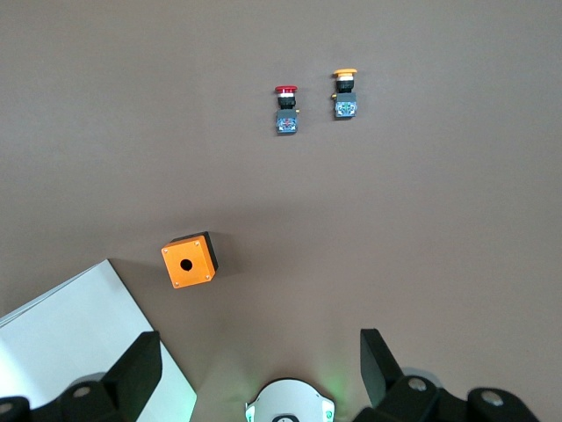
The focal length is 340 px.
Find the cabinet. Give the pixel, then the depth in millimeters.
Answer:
(80, 344), 500 millimeters

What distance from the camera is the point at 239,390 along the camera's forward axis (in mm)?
716

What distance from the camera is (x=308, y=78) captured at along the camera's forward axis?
1.920 feet

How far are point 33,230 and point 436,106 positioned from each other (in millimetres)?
788

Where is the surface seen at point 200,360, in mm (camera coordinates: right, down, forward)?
(-171, 307, 703)

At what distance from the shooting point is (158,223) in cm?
64.6

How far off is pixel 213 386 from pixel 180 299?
0.680 ft

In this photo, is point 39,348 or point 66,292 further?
point 66,292

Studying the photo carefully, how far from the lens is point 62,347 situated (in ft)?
1.541

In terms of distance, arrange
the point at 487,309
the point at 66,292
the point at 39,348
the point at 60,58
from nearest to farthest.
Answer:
the point at 39,348, the point at 66,292, the point at 60,58, the point at 487,309

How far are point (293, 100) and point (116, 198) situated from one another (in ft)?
1.233

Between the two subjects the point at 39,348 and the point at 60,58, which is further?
the point at 60,58

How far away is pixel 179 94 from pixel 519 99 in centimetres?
59.0

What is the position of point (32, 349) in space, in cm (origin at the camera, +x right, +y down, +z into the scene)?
(-31.7, 17.4, 42.7)

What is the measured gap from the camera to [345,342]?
0.684 meters

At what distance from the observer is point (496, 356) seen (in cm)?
68.0

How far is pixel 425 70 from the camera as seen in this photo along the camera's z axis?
575 millimetres

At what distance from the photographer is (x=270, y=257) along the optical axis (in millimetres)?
652
